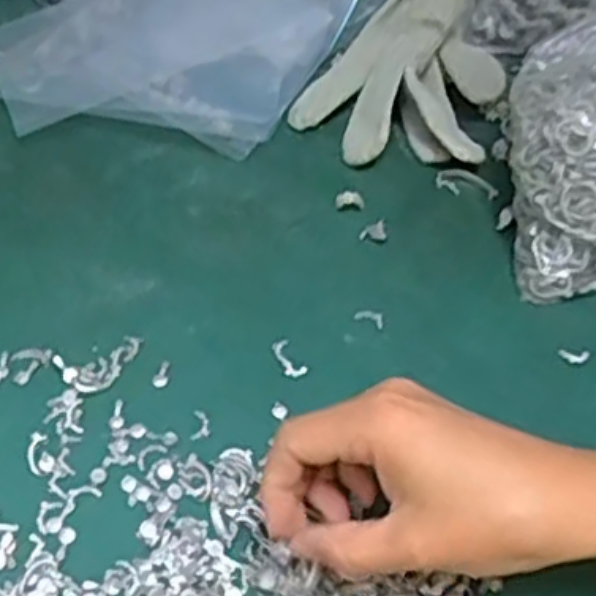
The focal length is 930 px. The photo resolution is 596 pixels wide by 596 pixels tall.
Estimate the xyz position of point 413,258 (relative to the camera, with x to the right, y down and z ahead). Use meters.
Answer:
(0.064, -0.022, 0.519)

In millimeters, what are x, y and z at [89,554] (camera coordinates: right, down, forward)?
(-87, 106, 387)

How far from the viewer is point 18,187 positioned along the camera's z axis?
1.771 feet

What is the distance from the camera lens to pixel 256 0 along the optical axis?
24.75 inches

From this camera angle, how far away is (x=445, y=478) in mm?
323

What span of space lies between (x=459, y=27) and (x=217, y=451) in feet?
1.309

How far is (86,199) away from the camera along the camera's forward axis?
53.8 cm

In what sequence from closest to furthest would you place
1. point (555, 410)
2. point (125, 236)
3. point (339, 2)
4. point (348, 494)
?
point (348, 494)
point (555, 410)
point (125, 236)
point (339, 2)

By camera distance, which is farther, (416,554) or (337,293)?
(337,293)

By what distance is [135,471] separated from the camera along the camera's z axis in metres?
0.415

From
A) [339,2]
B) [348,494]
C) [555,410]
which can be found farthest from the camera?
[339,2]

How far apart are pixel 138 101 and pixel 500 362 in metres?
0.283

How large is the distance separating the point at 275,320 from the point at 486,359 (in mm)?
109

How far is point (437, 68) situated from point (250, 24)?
129 mm

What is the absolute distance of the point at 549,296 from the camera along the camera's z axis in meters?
0.496

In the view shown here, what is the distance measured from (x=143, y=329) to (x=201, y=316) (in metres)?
0.031

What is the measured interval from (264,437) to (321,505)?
6.3 cm

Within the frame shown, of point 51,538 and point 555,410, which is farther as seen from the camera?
point 555,410

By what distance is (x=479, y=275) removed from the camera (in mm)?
516

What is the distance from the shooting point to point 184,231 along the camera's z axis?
0.516 metres

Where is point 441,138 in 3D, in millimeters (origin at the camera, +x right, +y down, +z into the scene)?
(86, -96, 556)

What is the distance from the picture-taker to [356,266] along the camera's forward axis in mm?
507
